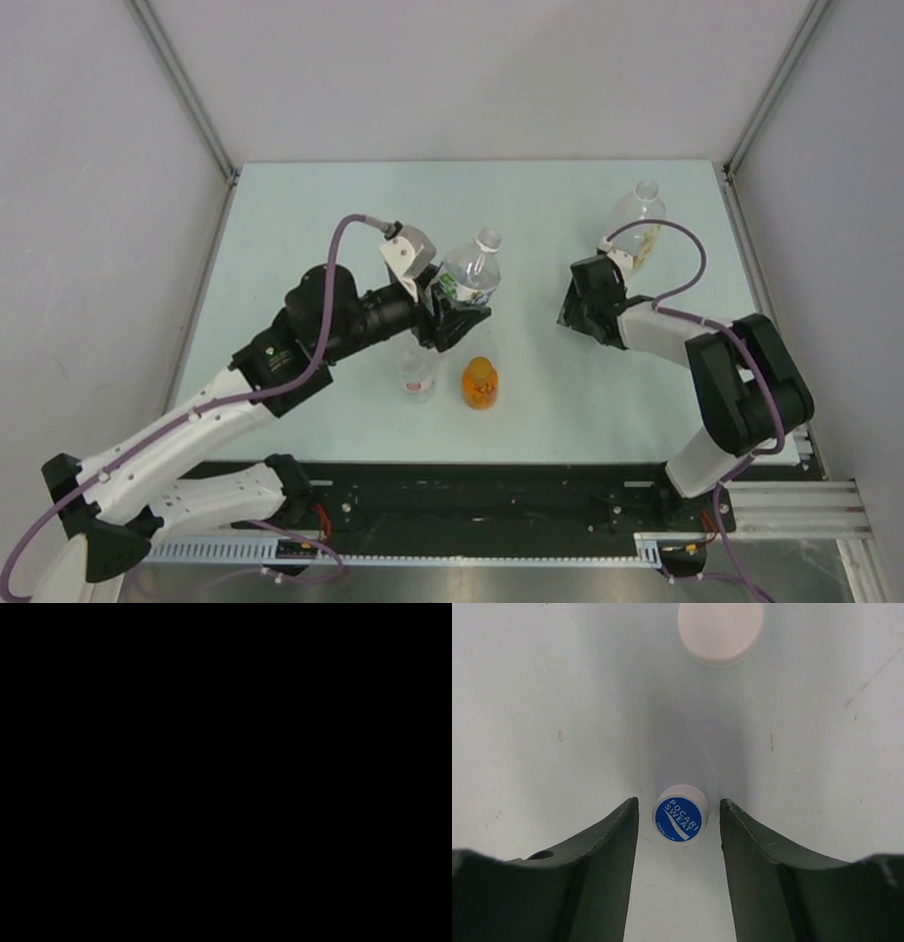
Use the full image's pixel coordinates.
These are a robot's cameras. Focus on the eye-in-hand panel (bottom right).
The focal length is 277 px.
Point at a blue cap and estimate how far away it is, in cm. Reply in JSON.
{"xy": [681, 815], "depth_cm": 14.3}
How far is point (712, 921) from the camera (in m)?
0.170
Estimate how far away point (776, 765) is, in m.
0.145
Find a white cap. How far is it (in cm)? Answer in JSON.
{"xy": [720, 632], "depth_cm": 13.0}
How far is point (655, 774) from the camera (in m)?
0.158
